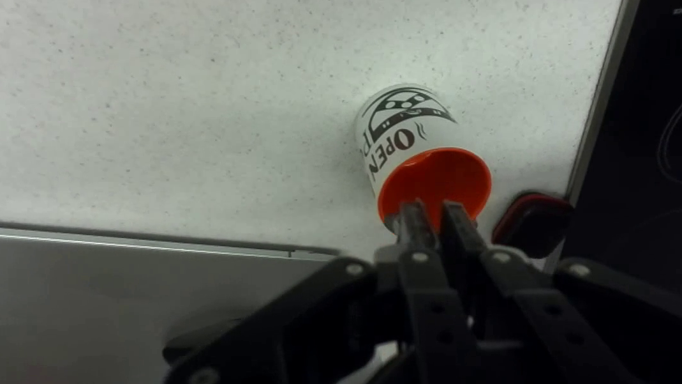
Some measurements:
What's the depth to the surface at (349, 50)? approx. 0.355 meters
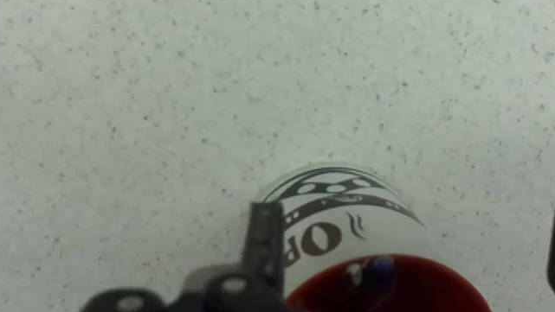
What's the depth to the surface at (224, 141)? approx. 0.279 meters
